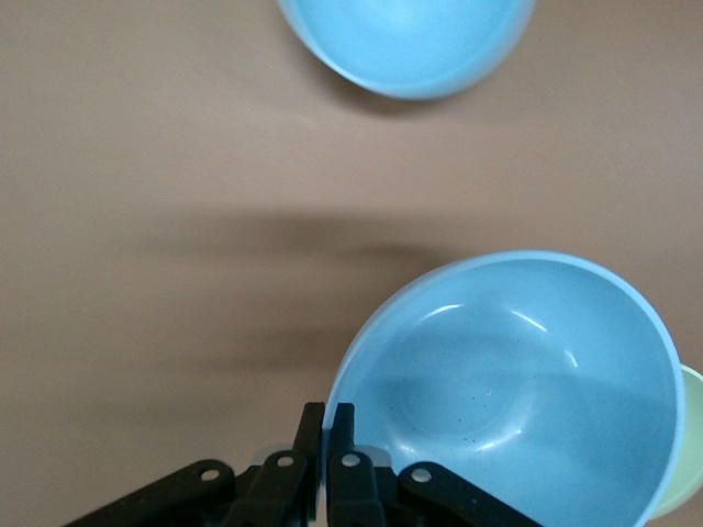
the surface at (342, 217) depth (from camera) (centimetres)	29.3
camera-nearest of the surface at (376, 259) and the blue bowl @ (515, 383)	blue bowl @ (515, 383)
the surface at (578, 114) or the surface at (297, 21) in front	surface at (297, 21)
